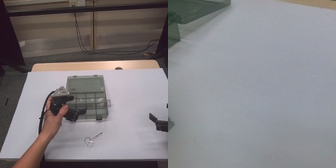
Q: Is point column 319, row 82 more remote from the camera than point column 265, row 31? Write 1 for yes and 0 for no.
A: 0
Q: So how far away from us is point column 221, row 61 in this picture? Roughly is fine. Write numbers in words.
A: twenty-eight centimetres
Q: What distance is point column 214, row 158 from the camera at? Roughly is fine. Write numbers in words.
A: eighteen centimetres
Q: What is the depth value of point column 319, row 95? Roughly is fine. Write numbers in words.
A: twenty-three centimetres
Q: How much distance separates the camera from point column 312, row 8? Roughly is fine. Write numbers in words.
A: thirty-nine centimetres
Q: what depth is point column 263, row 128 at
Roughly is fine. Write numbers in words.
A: twenty centimetres
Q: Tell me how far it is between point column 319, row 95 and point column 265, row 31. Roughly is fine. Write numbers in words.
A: fifteen centimetres
